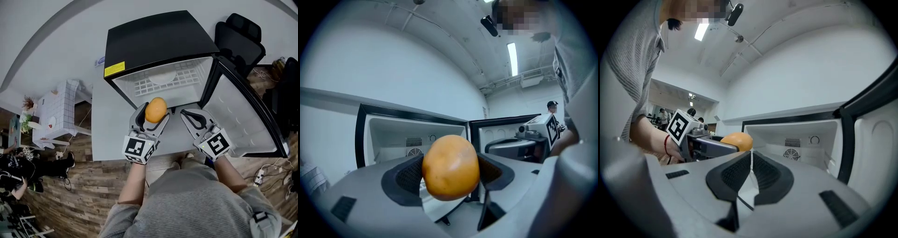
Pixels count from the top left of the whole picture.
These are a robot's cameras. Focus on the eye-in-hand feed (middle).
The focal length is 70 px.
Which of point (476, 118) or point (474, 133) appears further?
point (476, 118)

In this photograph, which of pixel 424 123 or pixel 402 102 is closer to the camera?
pixel 424 123

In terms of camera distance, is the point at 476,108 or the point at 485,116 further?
the point at 485,116

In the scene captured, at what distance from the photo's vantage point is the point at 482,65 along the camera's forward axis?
1762 millimetres

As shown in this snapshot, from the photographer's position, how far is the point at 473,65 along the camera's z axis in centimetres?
164.5

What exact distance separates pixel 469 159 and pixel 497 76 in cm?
313.6

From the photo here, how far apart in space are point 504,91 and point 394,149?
380.1 centimetres

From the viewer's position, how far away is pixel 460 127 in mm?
334

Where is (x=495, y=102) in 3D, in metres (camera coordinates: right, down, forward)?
(2.101, -0.776, 2.826)

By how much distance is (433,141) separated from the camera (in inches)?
17.21

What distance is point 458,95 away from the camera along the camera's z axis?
1.449 meters

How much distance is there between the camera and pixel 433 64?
3.536ft

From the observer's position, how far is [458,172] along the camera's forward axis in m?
0.073

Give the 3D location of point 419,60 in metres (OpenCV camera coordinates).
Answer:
(-0.484, -0.945, 0.878)

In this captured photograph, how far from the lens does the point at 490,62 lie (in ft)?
5.209

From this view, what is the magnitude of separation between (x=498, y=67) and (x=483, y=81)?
0.707m

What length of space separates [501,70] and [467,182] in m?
3.009
